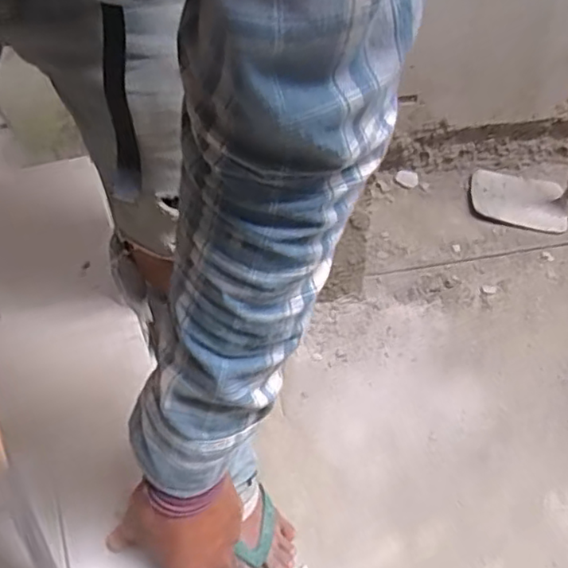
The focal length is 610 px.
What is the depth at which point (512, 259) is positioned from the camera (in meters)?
1.269

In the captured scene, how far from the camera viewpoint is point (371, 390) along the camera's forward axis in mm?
1074

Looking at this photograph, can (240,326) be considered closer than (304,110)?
No

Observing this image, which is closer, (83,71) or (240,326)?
(240,326)

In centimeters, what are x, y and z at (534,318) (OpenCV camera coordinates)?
(50.0, 6.9, 116.7)

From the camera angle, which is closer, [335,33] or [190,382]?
[335,33]

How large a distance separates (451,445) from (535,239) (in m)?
0.558

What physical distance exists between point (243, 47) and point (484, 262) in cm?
115.0

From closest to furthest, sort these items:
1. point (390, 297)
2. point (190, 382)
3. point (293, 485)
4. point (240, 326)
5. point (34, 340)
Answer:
point (240, 326), point (190, 382), point (34, 340), point (293, 485), point (390, 297)

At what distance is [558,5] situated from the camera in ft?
3.525

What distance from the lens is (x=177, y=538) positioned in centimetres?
44.8

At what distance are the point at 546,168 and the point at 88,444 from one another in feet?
4.191

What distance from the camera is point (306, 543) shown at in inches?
35.67

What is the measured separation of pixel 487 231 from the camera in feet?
4.347

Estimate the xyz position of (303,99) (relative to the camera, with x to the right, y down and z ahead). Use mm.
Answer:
(8, -74, 238)

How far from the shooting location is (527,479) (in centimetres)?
95.5

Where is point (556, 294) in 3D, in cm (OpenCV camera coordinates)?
(57.2, 2.3, 121.8)

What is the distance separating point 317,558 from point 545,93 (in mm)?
975

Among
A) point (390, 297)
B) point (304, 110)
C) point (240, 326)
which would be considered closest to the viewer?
point (304, 110)

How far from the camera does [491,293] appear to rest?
3.976ft

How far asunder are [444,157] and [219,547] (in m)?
1.131

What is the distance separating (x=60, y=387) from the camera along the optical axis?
1.984 ft

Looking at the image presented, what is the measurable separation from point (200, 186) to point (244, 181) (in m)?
0.033
